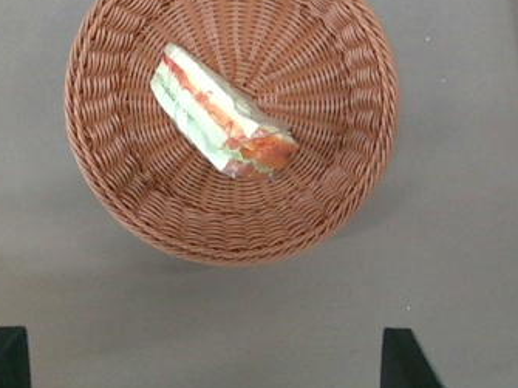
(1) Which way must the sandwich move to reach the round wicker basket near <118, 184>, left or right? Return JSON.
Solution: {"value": "left"}
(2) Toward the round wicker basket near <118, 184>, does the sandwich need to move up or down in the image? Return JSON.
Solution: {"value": "down"}
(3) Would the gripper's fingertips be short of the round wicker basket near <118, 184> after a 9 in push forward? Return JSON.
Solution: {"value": true}
